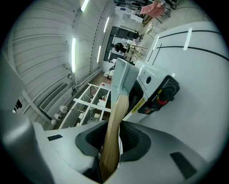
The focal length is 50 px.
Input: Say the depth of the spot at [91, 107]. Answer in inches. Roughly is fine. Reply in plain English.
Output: In camera coordinates, the spot at [91, 107] has a depth of 63 inches.
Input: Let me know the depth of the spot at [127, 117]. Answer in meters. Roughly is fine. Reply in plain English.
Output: In this image, the depth of the spot at [127, 117] is roughly 0.22 meters.
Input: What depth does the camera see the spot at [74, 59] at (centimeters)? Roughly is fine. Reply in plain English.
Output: The spot at [74, 59] is at a depth of 143 centimeters.
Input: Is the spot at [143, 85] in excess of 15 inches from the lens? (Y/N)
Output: N.
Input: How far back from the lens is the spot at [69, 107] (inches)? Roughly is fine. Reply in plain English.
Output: The range from the camera to the spot at [69, 107] is 71 inches.
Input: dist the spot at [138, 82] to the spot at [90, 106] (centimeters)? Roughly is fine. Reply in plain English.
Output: The direct distance between the spot at [138, 82] and the spot at [90, 106] works out to 156 centimeters.
